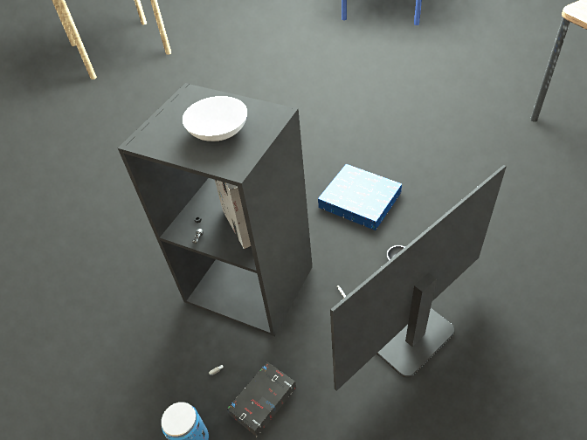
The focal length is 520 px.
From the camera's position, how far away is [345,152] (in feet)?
6.572

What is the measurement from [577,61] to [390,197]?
128.6cm

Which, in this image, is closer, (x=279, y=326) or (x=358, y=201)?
(x=279, y=326)

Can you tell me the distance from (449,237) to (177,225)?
2.298 ft

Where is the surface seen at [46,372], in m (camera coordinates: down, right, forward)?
(0.426, -0.689, 1.474)

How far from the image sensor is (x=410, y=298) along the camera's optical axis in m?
1.264

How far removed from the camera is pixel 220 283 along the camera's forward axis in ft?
5.300

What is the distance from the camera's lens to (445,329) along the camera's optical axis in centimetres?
144.3

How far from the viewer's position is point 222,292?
62.70 inches

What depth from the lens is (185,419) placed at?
120.2cm

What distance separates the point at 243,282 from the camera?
161.0 centimetres

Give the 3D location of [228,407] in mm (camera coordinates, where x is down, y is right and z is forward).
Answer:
(476, -164, 1317)

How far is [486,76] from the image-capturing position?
227.5 centimetres

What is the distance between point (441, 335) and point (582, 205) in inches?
29.23

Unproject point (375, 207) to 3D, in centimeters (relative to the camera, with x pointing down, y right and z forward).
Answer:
(-4.3, 27.6, 173.1)

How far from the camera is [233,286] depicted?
1602 millimetres

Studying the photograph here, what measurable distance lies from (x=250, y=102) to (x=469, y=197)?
557mm

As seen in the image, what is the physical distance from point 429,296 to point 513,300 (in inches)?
15.16

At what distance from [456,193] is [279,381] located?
0.923 m
